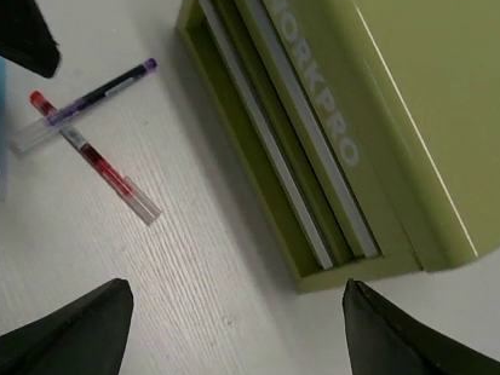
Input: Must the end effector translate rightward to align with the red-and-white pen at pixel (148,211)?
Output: nope
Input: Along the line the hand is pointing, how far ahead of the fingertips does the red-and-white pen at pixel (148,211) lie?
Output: 18.6 cm
